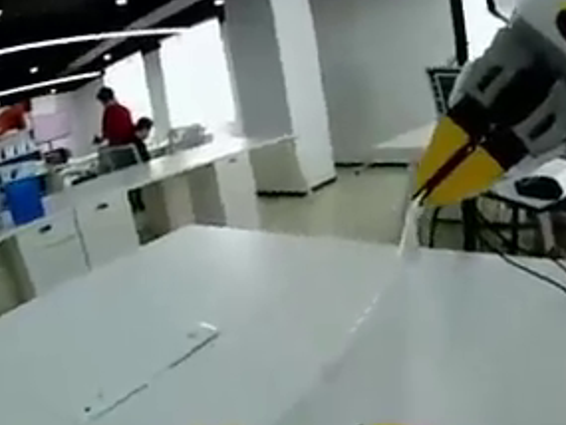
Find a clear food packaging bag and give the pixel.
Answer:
(370, 352)

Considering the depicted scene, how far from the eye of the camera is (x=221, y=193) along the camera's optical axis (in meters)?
3.294

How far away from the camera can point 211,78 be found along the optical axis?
5318mm

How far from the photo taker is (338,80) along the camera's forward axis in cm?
495.6

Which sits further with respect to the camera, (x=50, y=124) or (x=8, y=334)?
(x=50, y=124)

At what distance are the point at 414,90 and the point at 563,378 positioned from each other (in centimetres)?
448.1

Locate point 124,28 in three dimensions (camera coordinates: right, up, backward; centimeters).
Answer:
(-229.3, 265.8, -536.5)

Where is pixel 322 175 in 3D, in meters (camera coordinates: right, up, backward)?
(0.439, 0.409, -4.661)

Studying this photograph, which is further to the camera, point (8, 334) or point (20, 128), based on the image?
point (20, 128)

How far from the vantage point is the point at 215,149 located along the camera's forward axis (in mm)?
3644

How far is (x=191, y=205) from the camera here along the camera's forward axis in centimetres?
347.7

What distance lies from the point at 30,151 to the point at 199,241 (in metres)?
5.196

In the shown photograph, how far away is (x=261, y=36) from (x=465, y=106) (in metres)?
4.319

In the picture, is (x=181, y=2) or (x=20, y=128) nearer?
(x=181, y=2)

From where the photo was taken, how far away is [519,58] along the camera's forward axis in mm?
217

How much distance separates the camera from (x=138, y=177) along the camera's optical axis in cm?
295.2

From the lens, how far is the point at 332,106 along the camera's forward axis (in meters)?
5.093

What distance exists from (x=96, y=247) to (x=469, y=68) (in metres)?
2.602
